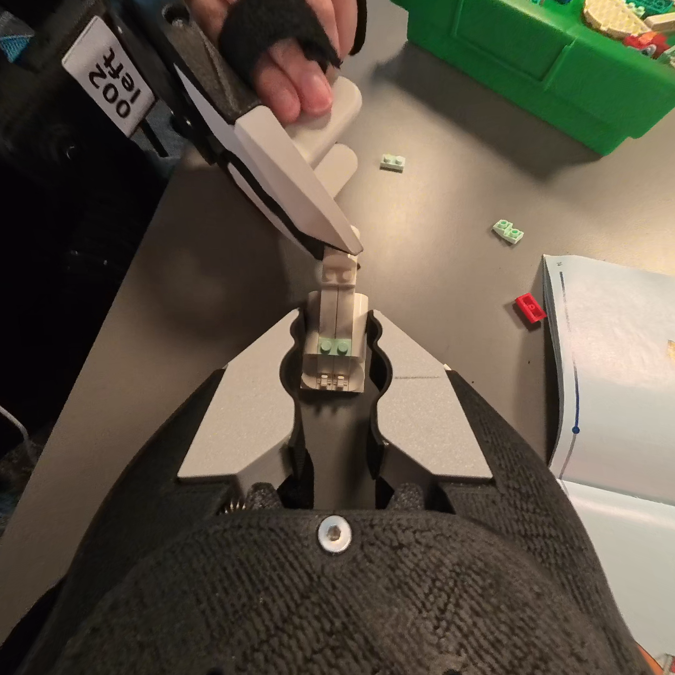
Question: Range to the grey table seen at (438, 204)? A rough figure will do. Tell me briefly.
Answer: Its depth is about 19 cm.

Question: depth of the white Lego assembly seen at (335, 341)
A rough figure will do. Tell me briefly.
Answer: 13 cm, roughly.

Question: Which is nearer to us in this shot, the red brick seen at (530, 307) or the surface at (386, 26)? Tell me briefly.
Answer: The red brick seen at (530, 307), by the look of it.

Question: Give the depth of the surface at (79, 172) relative to the camera. A rough figure will do. Tell me briefly.
Answer: 15 cm, roughly.

Question: Of the surface at (297, 597) and the surface at (262, 7), which lies nearer to the camera? Tell me briefly.
Answer: the surface at (297, 597)

Question: Give me the depth of the surface at (653, 466). A rough figure will do. Tell me briefly.
Answer: Maybe 13 cm.

Question: Pick the farther one: the surface at (650, 140) or the surface at (5, 117). Tell me briefly.
Answer: The surface at (650, 140) sits farther back.

